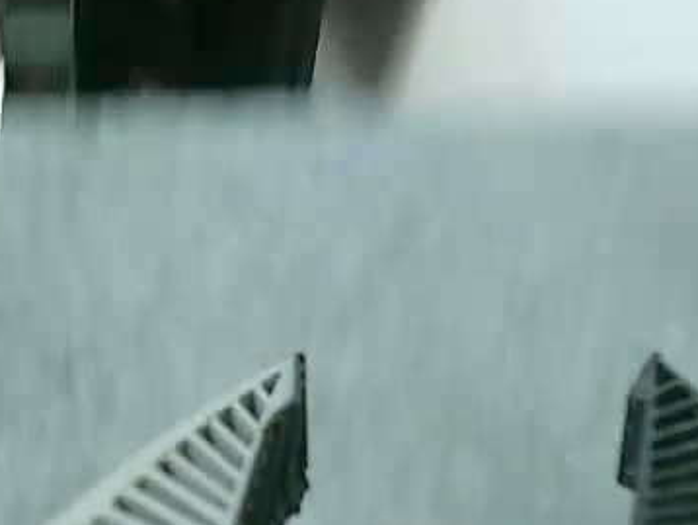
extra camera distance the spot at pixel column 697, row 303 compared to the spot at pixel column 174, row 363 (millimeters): 110
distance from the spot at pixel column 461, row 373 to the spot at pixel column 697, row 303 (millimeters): 140
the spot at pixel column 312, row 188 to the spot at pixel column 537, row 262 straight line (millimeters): 103
